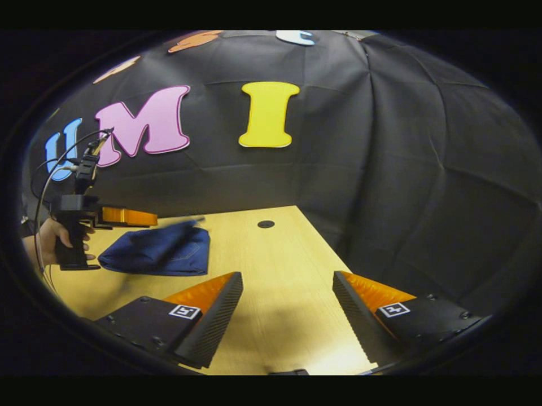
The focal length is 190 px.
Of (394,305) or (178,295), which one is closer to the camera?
(394,305)

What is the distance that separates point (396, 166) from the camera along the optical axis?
0.471 meters

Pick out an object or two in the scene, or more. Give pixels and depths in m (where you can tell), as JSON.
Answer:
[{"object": "table", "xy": [272, 265], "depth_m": 0.409}, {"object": "jeans", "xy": [160, 256]}]

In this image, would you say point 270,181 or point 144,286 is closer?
point 144,286

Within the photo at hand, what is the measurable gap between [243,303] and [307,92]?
0.683 metres

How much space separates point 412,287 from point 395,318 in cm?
64.5

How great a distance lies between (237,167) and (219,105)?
248 mm

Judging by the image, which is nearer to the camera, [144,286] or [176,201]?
[144,286]

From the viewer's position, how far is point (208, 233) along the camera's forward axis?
1.795ft

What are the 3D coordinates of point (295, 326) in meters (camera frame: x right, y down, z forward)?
(0.037, 0.241, 0.237)

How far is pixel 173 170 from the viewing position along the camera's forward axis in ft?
1.785

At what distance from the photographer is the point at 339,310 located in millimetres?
258

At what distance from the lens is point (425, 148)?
0.363 m

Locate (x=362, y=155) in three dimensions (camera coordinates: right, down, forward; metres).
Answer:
(0.336, -0.204, 0.583)

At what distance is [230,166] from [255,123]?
0.183m

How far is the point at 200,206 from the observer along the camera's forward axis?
25.46 inches

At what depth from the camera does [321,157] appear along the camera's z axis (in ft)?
1.998

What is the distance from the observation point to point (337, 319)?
0.239 m
